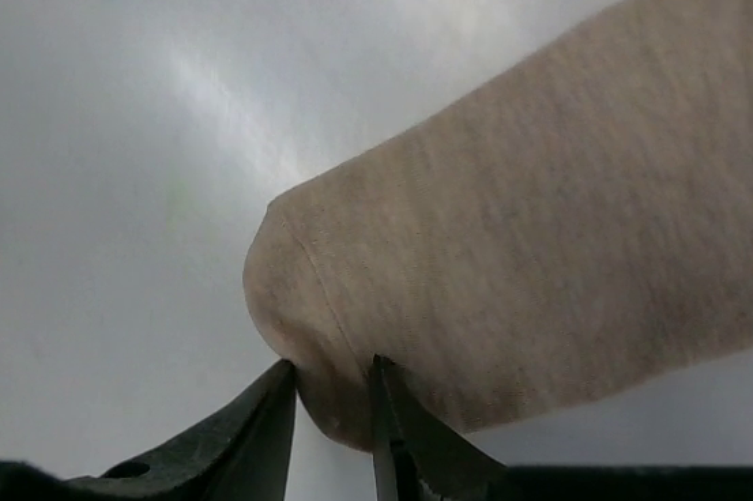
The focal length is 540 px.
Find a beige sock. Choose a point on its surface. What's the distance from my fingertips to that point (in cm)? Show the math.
Where the fingertips would meet: at (332, 372), depth ≈ 14.9 cm
Beige sock: at (556, 244), depth ≈ 11.7 cm
Forward = object depth − fingertip depth = 11.7 − 14.9 = -3.2 cm
Right of the fingertips ≈ 5.0 cm
Down from the fingertips ≈ -3.2 cm
Total distance = √(forward² + right² + down²) = √((-3.2)² + 5.0² + (-3.2)²) = 6.7 cm
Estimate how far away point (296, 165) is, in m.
0.137
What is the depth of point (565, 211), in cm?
11.4
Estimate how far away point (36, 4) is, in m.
0.143
